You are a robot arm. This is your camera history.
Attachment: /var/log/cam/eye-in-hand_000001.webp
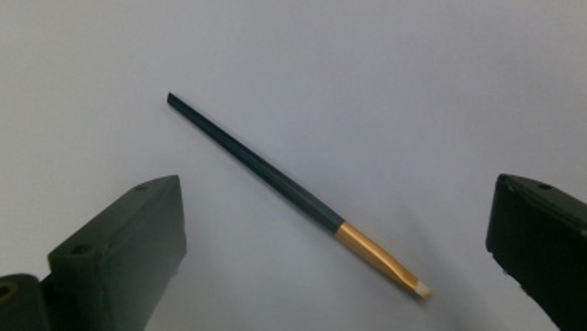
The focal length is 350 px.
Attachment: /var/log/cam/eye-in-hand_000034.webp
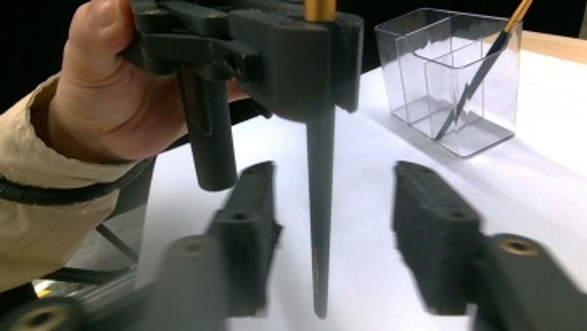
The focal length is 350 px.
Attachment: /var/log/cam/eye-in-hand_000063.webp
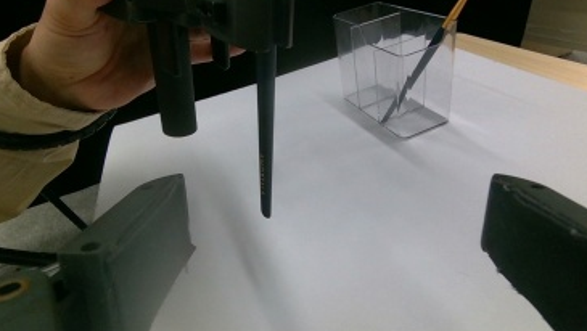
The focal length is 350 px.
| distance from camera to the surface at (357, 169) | 12 inches |
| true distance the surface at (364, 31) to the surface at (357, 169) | 6 inches |
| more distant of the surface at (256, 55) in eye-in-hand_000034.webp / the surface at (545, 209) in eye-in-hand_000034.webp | the surface at (545, 209) in eye-in-hand_000034.webp |
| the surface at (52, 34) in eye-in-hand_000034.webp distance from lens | 34 inches |
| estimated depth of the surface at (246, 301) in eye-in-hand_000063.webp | 9 inches |
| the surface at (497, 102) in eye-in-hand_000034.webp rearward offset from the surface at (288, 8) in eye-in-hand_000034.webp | 6 inches |
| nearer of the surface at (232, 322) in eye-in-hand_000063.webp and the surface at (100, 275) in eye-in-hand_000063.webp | the surface at (100, 275) in eye-in-hand_000063.webp |
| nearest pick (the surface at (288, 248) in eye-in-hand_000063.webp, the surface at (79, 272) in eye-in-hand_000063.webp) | the surface at (79, 272) in eye-in-hand_000063.webp |
